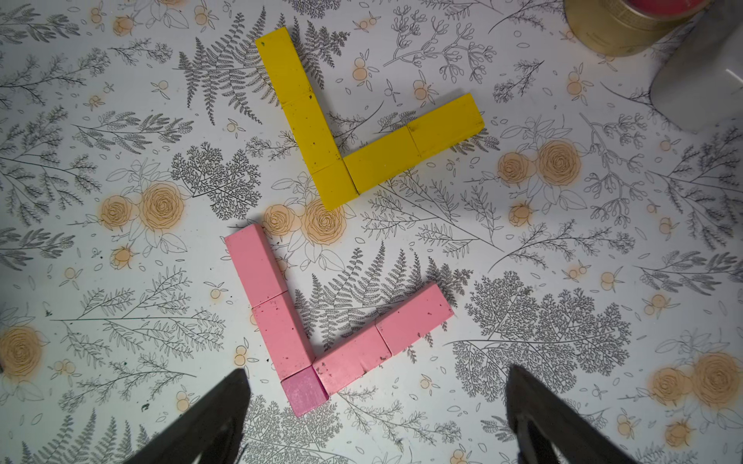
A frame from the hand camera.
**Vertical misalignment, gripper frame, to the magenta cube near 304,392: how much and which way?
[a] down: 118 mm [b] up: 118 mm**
[a] down: 118 mm

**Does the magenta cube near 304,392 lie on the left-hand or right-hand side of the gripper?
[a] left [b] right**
[a] left

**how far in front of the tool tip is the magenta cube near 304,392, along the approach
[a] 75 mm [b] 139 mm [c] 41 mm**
[a] 75 mm

